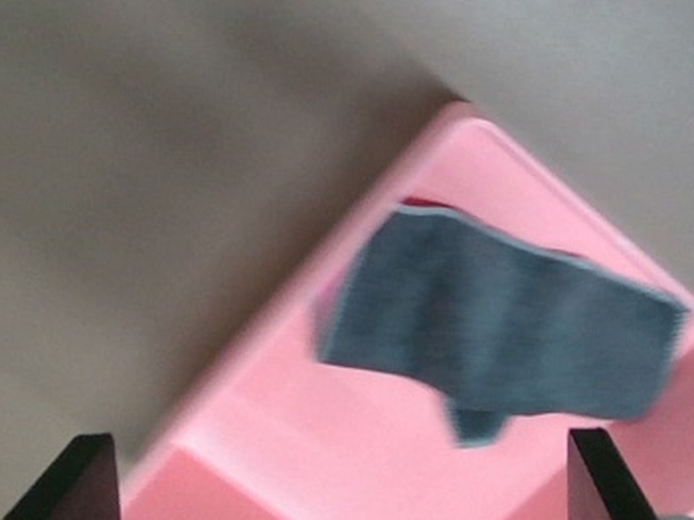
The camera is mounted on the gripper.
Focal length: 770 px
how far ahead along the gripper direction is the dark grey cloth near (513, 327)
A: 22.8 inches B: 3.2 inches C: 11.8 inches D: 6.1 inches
C
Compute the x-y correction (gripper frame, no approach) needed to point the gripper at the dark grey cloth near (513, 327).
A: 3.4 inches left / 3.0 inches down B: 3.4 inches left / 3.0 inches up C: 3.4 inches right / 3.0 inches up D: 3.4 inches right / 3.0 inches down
D
